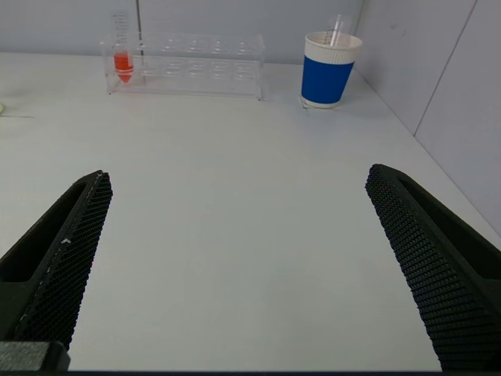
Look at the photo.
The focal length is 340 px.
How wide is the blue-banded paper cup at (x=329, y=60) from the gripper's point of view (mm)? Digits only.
64
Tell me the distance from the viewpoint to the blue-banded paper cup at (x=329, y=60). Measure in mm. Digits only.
453
